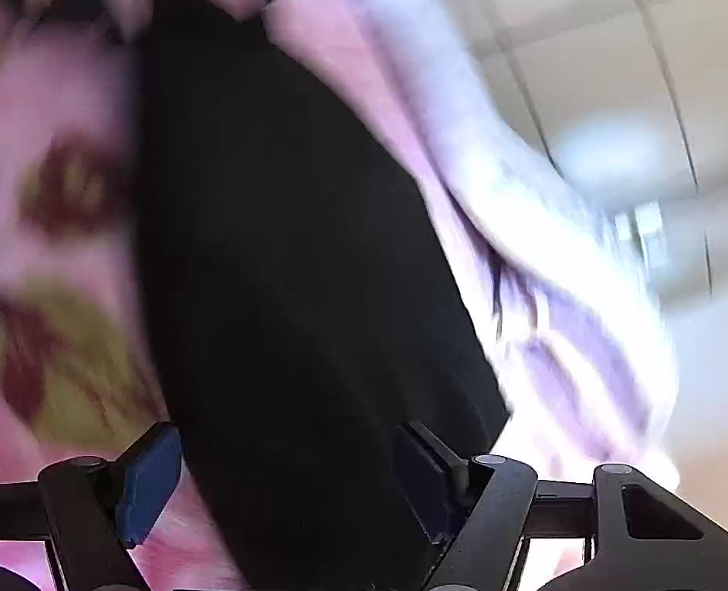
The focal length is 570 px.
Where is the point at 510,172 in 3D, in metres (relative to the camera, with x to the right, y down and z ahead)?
(0.252, -0.205, 0.940)

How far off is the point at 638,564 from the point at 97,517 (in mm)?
73

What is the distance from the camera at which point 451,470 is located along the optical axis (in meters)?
0.097

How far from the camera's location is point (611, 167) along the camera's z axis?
1753 mm

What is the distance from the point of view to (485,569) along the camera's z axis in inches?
2.56

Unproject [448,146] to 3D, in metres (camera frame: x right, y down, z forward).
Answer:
(0.137, -0.230, 0.875)

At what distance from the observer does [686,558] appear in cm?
6.2

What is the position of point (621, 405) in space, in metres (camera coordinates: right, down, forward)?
(0.496, 0.205, 1.006)

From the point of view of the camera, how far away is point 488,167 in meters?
0.910

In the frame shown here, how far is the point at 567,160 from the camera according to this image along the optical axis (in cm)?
177.4

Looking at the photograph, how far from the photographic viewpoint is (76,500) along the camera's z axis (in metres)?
0.074

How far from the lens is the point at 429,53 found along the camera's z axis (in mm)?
827

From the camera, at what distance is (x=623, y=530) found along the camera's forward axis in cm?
7.1
